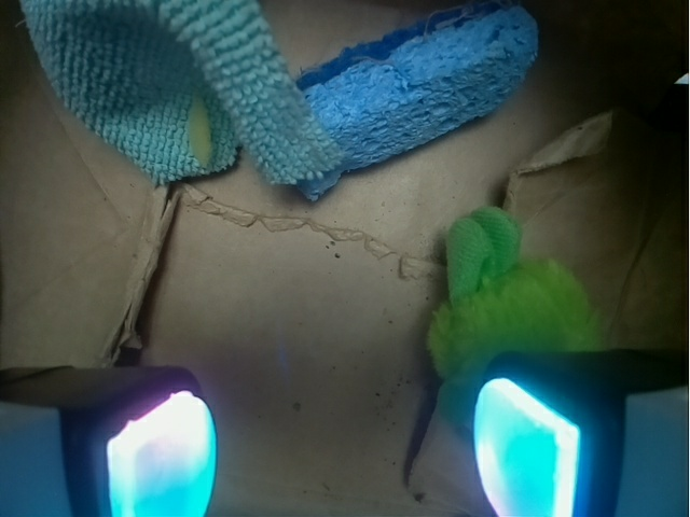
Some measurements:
**depth from camera for the green animal at 516,304
Give it in centimeters. Round it.**
9 cm

**I need to know which of the point at 498,196 and the teal frayed cloth at 161,87 is farther from the camera.**
The point at 498,196

**Between the point at 383,238 and the point at 498,29, what's closest to the camera?**
The point at 498,29

**How far does the point at 611,175 lie from the point of view of this shot? Give it in centimeters. Round it.**
11 cm

**Is the gap between the camera and the blue sponge at 431,77 smaller than 20 cm? (yes/no)**
Yes

